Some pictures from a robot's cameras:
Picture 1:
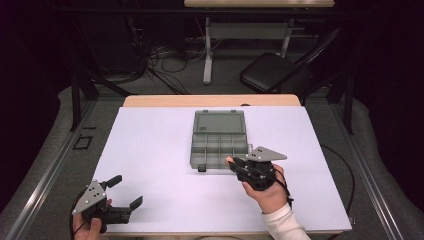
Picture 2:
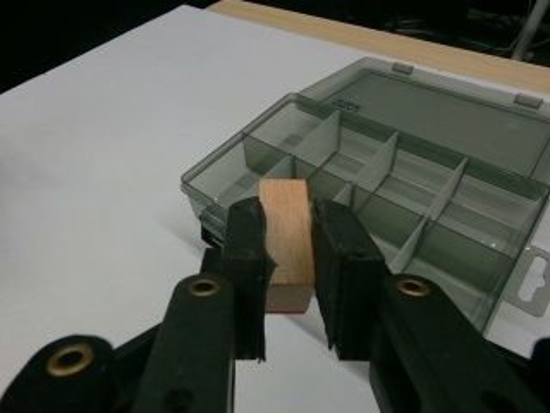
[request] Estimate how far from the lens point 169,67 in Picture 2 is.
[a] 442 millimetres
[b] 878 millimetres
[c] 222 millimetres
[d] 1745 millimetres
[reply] a
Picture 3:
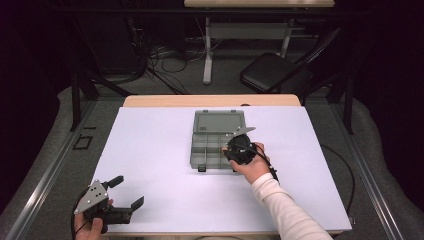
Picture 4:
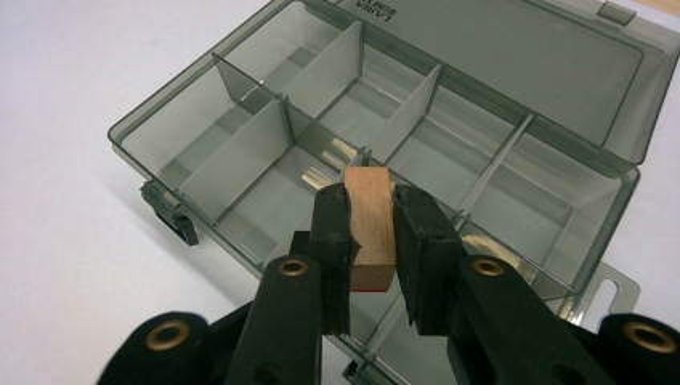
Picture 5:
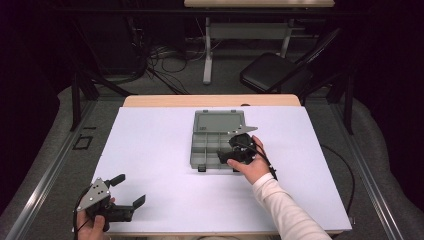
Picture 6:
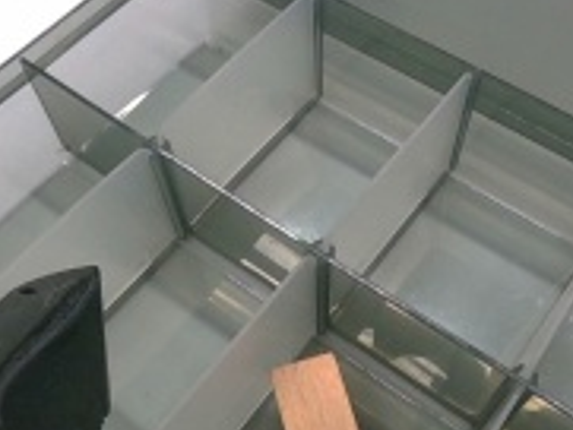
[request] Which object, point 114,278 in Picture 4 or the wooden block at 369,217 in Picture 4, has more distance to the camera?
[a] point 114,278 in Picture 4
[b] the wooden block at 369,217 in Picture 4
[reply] a
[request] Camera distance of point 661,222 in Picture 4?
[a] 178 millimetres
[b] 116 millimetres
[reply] a
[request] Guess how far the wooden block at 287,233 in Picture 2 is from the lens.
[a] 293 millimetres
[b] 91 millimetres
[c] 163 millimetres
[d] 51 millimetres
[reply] b
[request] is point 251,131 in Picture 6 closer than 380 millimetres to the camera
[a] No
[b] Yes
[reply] b
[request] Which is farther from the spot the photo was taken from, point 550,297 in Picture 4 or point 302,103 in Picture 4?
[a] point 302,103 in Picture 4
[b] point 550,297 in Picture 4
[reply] a
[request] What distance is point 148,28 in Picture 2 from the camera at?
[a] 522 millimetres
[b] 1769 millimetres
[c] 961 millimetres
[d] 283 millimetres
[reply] a
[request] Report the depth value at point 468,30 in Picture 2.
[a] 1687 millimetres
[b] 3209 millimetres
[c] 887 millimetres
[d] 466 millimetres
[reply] a
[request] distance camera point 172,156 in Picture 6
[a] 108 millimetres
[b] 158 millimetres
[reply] b
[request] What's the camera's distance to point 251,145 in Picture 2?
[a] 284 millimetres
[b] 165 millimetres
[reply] a
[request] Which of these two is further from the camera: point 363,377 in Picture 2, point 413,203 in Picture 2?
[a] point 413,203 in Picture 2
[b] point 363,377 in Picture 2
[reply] a
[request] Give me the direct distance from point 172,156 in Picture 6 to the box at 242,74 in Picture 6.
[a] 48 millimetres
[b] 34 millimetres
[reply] b
